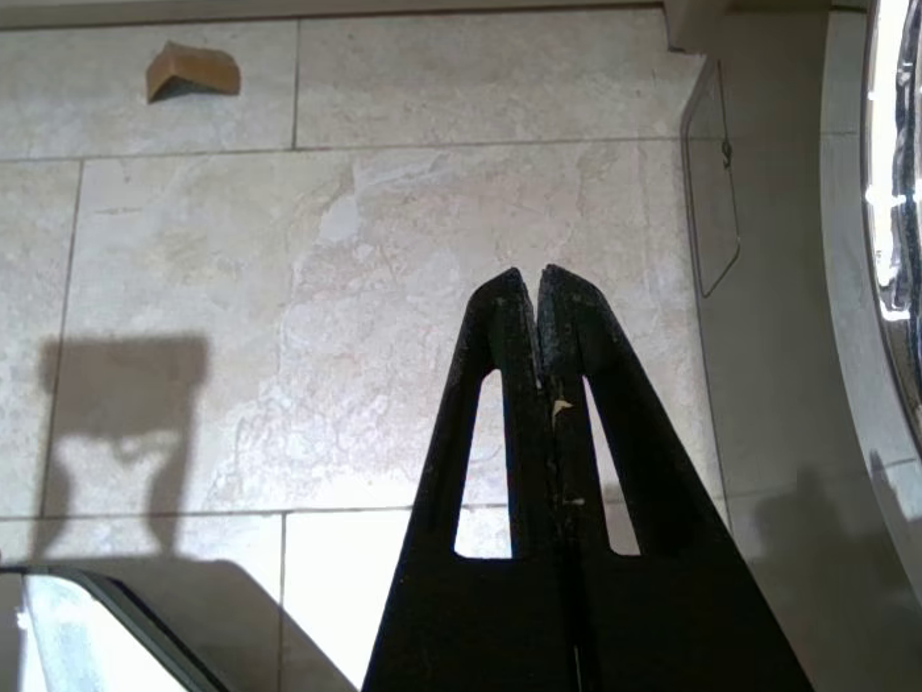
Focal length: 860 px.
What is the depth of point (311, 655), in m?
0.667
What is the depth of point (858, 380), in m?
0.409
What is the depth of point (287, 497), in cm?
70.3
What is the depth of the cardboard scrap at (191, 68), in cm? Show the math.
Actual span ≈ 8.2 cm
Endpoints: (146, 73), (236, 64)
Span in the image = sqrt((236 - 146)^2 + (73 - 64)^2) = 90 px
Distance from the camera = focal length * actual span / span in the image = 860 * 8.2 / 90 = 78.4 cm
